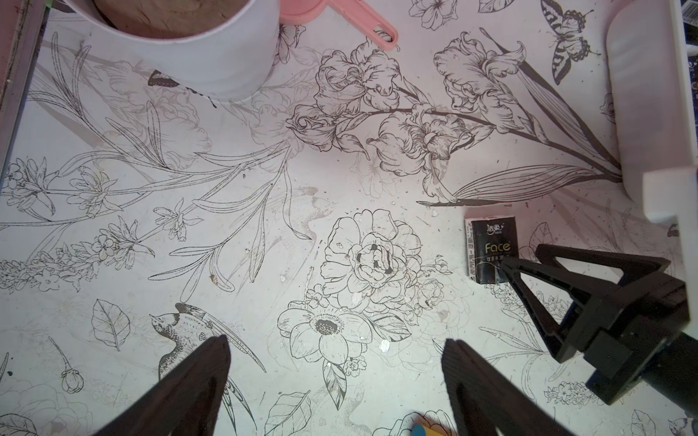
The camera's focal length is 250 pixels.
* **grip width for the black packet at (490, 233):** 52 millimetres
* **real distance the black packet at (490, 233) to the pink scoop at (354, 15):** 252 millimetres
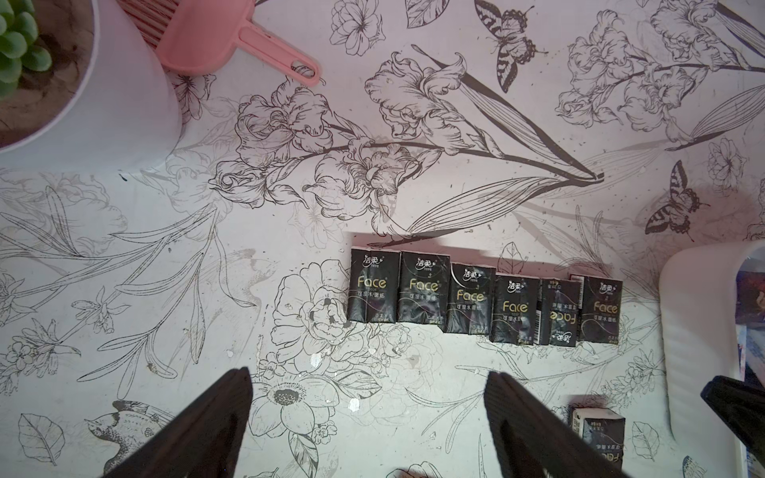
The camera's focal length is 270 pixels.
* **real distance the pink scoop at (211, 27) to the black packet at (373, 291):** 268 millimetres
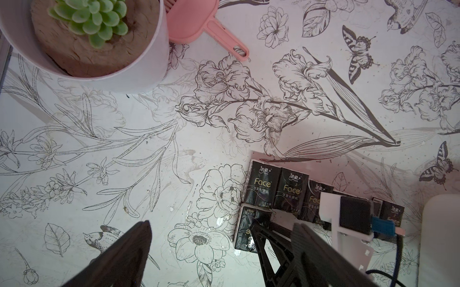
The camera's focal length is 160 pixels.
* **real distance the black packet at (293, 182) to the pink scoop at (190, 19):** 285 millimetres
